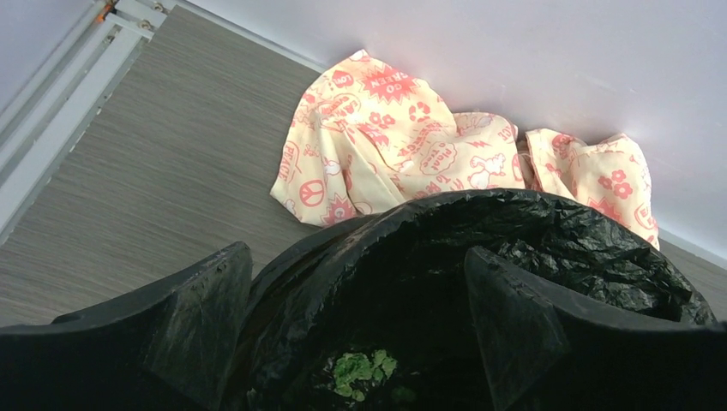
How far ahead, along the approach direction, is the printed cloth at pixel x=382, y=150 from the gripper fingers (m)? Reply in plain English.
Estimated 0.230 meters.
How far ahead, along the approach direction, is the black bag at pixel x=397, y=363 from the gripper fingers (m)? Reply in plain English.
Estimated 0.020 meters.
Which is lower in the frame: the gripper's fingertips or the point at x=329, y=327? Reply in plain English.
The point at x=329, y=327 is lower in the frame.
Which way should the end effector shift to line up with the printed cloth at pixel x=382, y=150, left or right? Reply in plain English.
The printed cloth at pixel x=382, y=150? right.
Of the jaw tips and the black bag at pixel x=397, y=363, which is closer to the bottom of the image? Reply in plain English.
The black bag at pixel x=397, y=363 is closer to the bottom edge than the jaw tips.
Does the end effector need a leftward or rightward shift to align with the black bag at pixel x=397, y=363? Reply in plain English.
Should be right.
